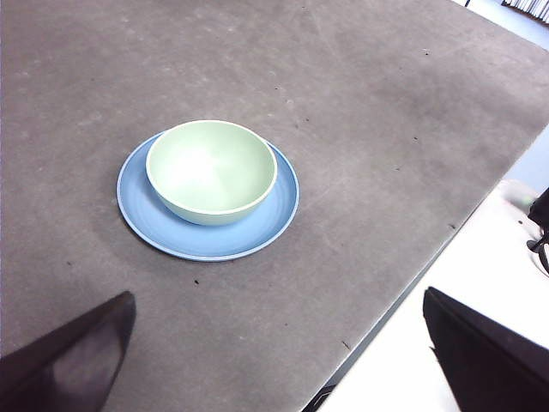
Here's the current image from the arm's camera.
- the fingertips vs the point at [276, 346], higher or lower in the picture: Higher
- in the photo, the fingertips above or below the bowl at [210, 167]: Below
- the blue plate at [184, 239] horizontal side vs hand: Left
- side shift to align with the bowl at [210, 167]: Left: 3.4 in
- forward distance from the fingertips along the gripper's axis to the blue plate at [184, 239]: 10.6 in
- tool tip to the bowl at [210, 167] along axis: 13.7 in
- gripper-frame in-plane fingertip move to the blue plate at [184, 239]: Left: 4.1 in; down: 4.2 in
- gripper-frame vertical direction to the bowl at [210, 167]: Down
